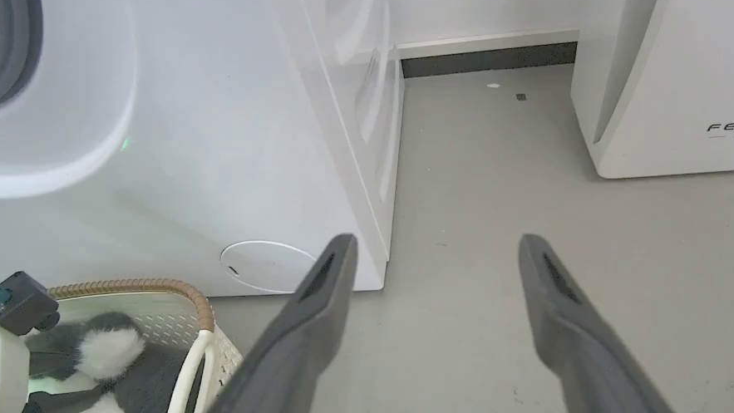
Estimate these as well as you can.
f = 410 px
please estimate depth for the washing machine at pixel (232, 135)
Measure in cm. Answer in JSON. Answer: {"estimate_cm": 32.9}
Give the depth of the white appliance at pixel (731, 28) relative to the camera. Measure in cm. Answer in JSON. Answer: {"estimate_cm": 35.0}
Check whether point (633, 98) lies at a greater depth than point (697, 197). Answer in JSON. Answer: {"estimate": false}
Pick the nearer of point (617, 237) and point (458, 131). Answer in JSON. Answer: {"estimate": "point (617, 237)"}
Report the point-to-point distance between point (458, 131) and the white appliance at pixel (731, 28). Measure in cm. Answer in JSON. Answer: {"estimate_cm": 40.6}
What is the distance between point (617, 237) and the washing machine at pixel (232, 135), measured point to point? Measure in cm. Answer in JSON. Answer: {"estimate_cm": 46.7}
